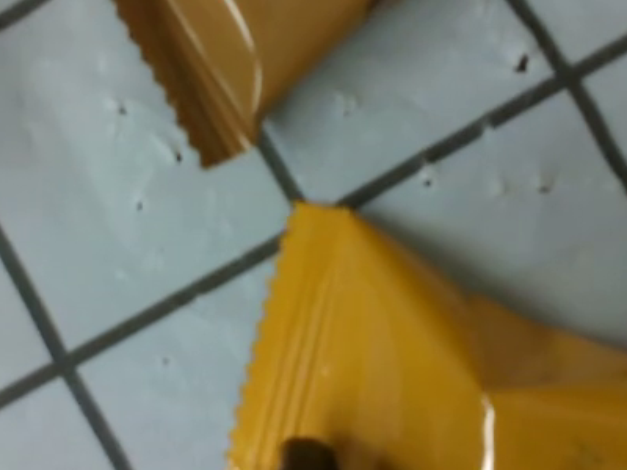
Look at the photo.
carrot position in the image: Carrot not visible.
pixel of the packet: <494, 459>
